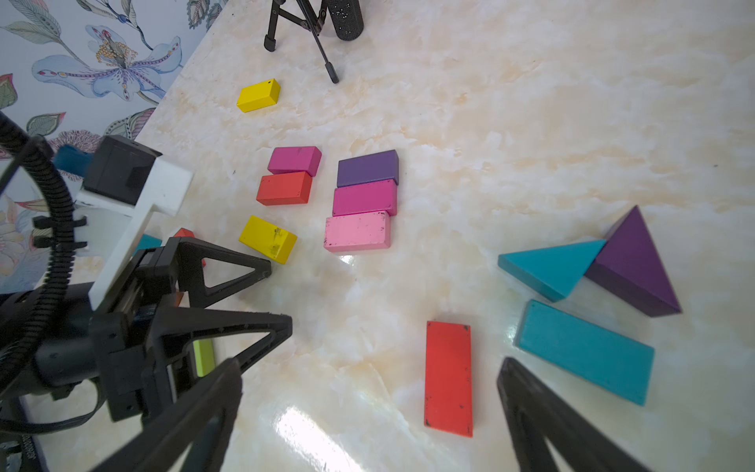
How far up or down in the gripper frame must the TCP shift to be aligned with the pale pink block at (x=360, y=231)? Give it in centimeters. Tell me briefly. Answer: You'd move 2.1 centimeters down.
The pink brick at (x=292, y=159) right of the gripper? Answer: no
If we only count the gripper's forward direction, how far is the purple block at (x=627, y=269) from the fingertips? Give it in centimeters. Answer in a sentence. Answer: Only counting the approach direction, the purple block at (x=627, y=269) is forward of the fingertip plane by 6.1 centimeters.
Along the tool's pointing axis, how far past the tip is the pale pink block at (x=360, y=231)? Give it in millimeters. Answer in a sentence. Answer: To be level with the pale pink block at (x=360, y=231), the gripper must still advance 146 millimeters.
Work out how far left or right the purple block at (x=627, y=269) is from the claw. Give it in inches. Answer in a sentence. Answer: Laterally, the purple block at (x=627, y=269) lies away from the gripper tips by 5.7 inches right.
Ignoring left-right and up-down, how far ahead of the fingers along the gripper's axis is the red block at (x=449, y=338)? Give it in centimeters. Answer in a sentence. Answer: Depth-wise, along the approach, the red block at (x=449, y=338) lies in front of the fingers by 6.8 centimeters.
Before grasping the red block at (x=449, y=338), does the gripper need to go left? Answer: no
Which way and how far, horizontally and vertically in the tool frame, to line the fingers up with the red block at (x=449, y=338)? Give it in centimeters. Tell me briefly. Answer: Move 5.4 centimeters right and 5.7 centimeters down.
